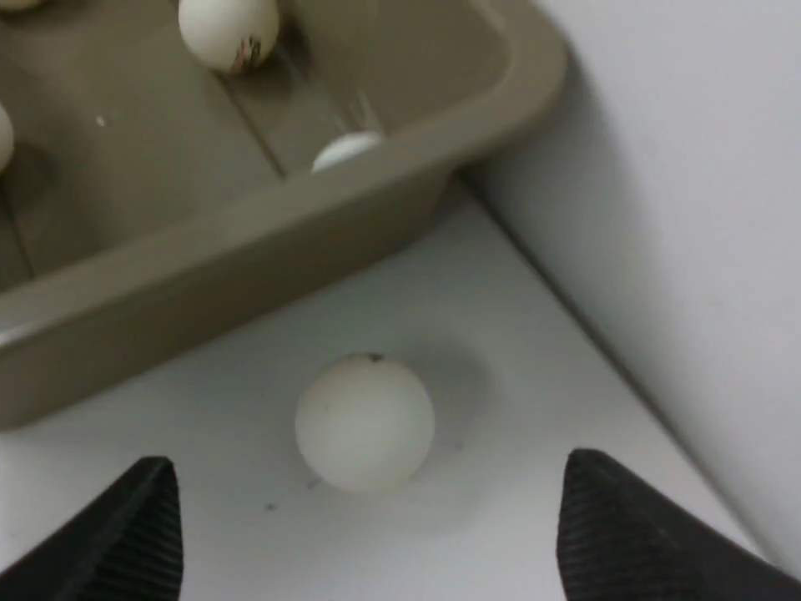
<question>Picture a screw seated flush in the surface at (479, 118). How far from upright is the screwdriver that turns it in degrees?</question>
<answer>6</answer>
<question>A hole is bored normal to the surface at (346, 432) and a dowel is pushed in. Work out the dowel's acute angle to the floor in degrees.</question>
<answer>56</answer>
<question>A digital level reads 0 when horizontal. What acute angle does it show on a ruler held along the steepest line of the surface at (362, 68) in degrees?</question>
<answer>84</answer>
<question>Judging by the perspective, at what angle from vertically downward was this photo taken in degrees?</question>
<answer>32</answer>
